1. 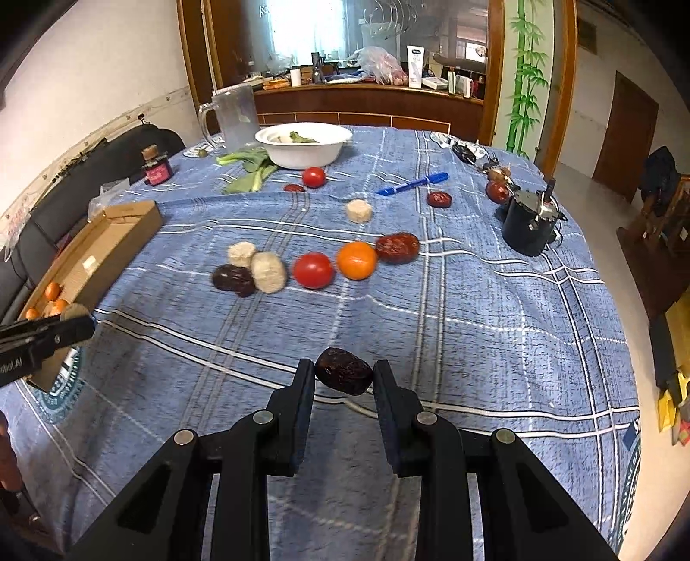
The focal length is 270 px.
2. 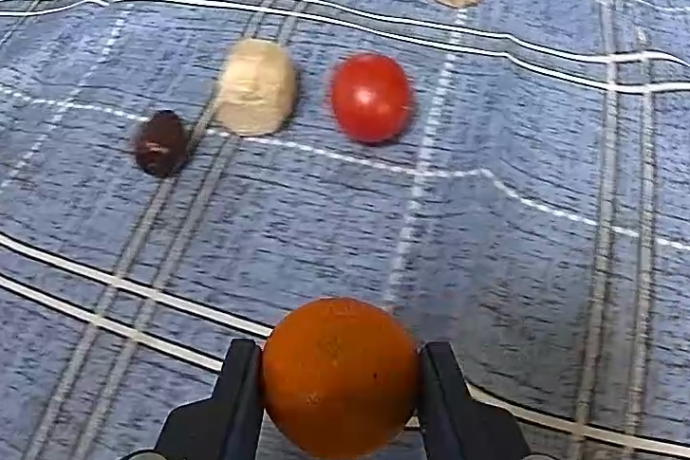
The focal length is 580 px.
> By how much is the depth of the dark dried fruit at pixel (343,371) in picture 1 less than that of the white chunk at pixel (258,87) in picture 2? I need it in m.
0.088 meters
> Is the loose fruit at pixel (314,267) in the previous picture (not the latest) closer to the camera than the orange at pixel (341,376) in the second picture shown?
No
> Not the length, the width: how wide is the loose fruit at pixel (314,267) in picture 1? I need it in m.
0.032 meters
